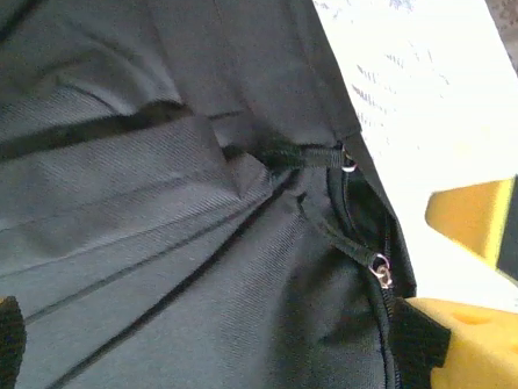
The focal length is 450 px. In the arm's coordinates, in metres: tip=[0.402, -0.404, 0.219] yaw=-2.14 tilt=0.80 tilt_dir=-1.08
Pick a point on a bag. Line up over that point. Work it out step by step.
Bag: at (101, 123)
Where the gripper would land: (109, 285)
Error right in the image ≈ -0.008 m
Error up in the image ≈ 0.066 m
Image right, in the arm's axes = (cos(yaw), sin(yaw)) = (cos(-2.14), sin(-2.14)) = (-0.539, -0.842)
Image up, in the arm's axes = (-sin(yaw), cos(yaw)) = (0.842, -0.539)
Move = error right · image right + error up · image up = -0.008 · (-0.539, -0.842) + 0.066 · (0.842, -0.539) = (0.060, -0.029) m
New position = tip + move = (0.402, -0.404) + (0.060, -0.029) = (0.462, -0.433) m
Distance to move = √(0.060² + (-0.029)²) = 0.067 m
Lined up to begin with (within 0.02 m)? 0.067 ≥ 0.02, so no
